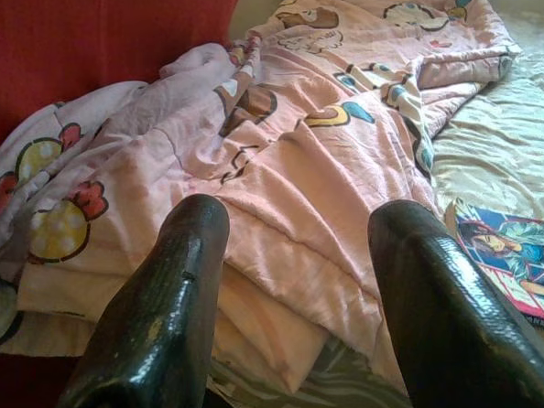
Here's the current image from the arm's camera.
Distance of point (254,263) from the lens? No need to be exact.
Approx. 329 mm
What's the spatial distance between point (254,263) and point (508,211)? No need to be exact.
Approx. 346 mm
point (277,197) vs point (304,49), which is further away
Point (304,49)
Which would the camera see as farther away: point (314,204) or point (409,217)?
Point (314,204)
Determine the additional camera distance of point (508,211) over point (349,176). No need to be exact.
Approx. 80 mm
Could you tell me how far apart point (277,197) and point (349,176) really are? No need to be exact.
Approx. 82 mm
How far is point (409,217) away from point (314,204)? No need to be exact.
Approx. 277 mm
